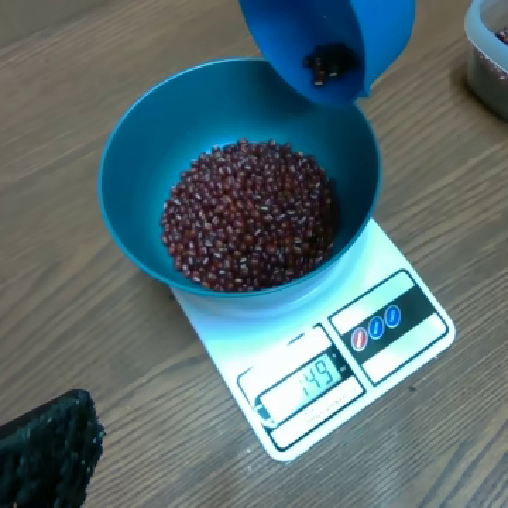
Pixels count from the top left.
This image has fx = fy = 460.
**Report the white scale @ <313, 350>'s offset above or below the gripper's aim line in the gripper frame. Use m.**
0.121 metres down

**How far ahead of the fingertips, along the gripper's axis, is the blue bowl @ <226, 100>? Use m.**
about 0.269 metres

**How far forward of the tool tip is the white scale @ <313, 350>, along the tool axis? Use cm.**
about 17.9 centimetres

